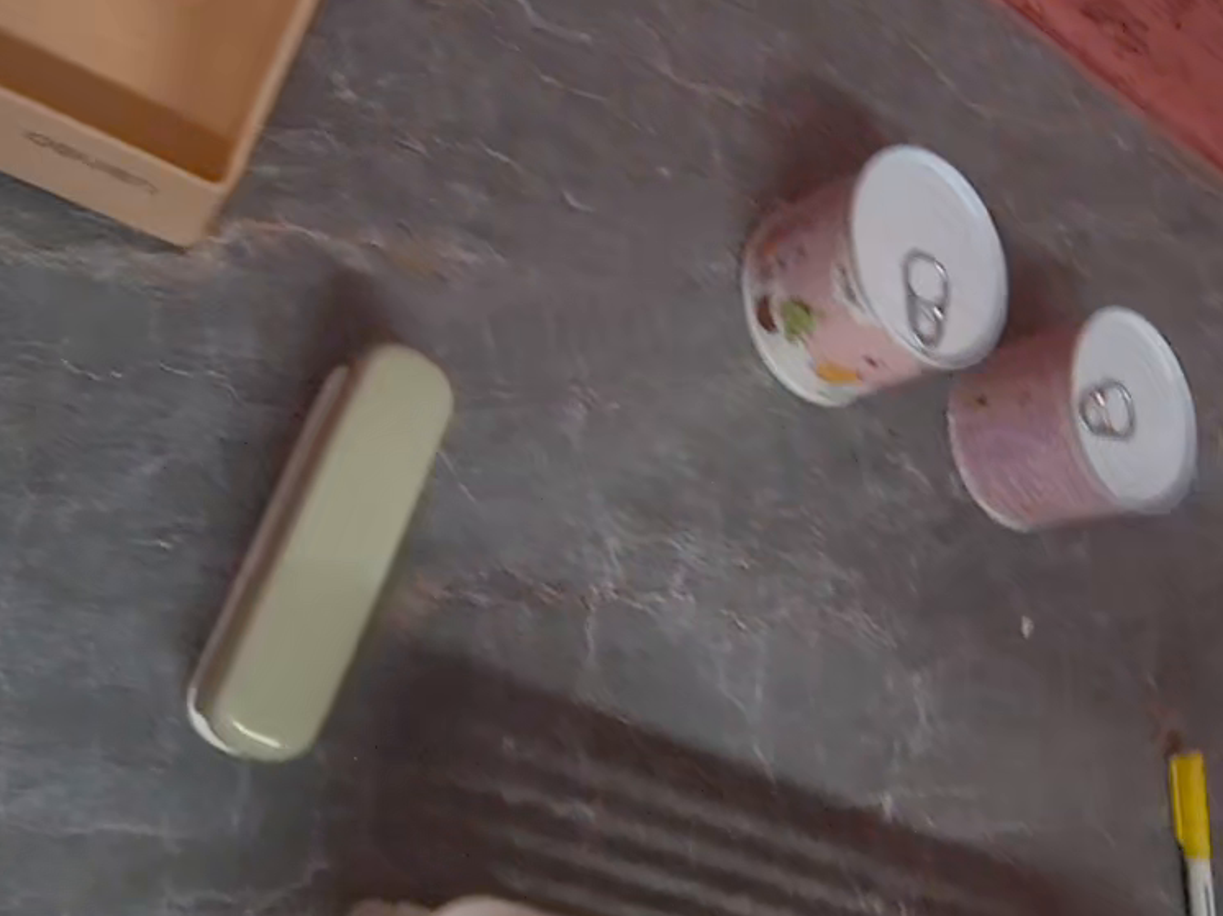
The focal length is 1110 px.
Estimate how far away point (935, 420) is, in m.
0.462
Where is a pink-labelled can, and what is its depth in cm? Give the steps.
Position in the image: (876, 259)
Edges: (747, 311), (998, 236)
Size in pixels = √((998 − 747)² + (311 − 236)²) = 262 px
True size ≈ 9.6 cm
Distance from the camera = focal length × true size / size in pixels = 1110 × 9.6 / 262 = 40.7 cm
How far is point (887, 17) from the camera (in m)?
0.503
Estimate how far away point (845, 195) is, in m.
0.380
